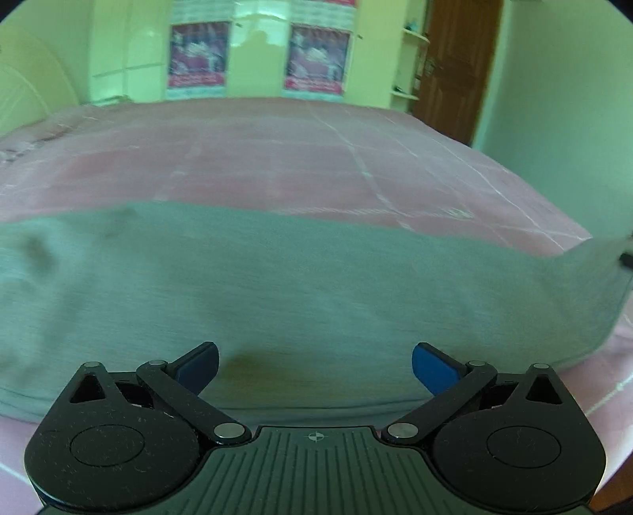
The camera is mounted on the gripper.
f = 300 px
Q1. What is the depth value of the pants located at (277, 294), in meters?
A1. 0.199

Q2. Which of point (244, 471) and point (395, 180) is the camera farther from?
A2. point (395, 180)

Q3. Depth-wise, point (130, 149) or the pale wardrobe located at (258, 51): which comes first?
A3. point (130, 149)

Q4. how far away is the pink bed located at (277, 159) from the camera in this shot
(in meters)
A4. 0.473

